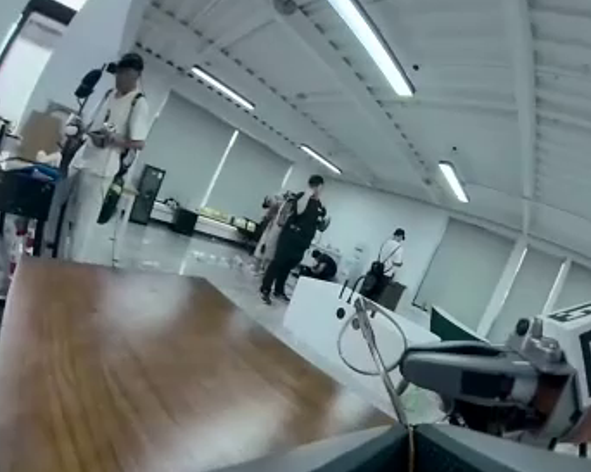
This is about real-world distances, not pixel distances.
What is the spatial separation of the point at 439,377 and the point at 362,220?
4751mm

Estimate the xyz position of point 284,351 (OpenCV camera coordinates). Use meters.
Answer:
(-0.042, 0.289, 0.645)

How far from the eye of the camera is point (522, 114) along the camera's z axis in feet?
5.38

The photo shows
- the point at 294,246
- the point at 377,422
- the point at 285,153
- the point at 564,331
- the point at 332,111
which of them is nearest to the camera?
the point at 564,331

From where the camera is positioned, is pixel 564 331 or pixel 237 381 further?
pixel 237 381

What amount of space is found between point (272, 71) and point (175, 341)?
4137 mm

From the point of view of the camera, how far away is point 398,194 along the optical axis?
4.51m

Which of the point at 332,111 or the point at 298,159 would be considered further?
the point at 298,159

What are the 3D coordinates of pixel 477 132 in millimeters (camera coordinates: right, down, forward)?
(1982, -1342, 2527)

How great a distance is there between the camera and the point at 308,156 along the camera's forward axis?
202.23 inches

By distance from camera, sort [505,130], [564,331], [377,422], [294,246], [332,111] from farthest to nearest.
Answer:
[332,111] → [294,246] → [505,130] → [377,422] → [564,331]

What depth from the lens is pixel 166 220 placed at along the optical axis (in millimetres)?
5249

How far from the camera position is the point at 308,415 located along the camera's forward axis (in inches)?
16.22

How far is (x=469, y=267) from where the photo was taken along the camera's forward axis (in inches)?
143.75

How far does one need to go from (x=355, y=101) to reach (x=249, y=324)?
10.146ft

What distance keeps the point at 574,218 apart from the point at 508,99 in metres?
2.10

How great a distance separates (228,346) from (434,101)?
3107 mm

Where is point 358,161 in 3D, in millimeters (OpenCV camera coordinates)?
(1115, -1434, 4916)

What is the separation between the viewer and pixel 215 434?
0.32 m

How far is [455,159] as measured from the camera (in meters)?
3.35

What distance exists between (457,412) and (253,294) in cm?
345.0

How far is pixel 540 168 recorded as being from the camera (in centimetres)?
222.2

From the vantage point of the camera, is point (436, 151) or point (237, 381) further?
point (436, 151)
